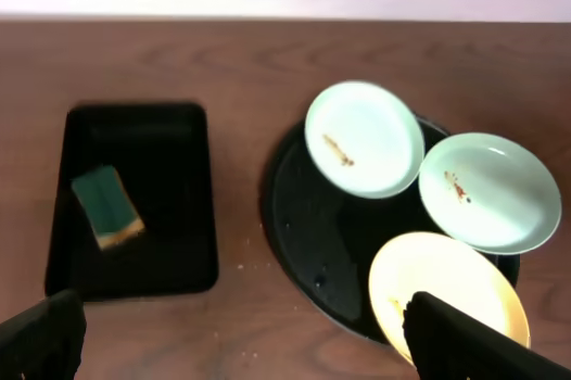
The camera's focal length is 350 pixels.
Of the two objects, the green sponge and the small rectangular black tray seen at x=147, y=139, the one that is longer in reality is the small rectangular black tray.
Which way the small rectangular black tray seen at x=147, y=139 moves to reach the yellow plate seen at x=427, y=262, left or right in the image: right.
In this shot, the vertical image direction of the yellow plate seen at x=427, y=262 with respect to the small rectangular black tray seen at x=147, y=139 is down.
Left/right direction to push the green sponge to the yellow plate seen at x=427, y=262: right.
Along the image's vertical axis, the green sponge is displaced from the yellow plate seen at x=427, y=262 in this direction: up.
